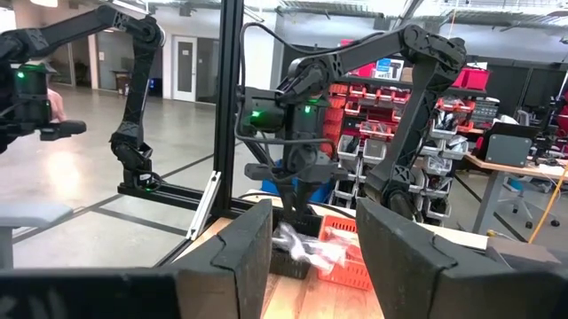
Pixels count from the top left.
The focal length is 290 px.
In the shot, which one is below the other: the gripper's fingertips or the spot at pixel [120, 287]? the spot at pixel [120, 287]
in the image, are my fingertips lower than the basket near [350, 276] no
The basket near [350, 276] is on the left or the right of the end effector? right
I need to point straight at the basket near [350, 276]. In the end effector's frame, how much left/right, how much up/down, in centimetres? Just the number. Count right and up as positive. [9.3, -28.1]
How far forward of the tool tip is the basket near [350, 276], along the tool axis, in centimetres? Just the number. 27.0
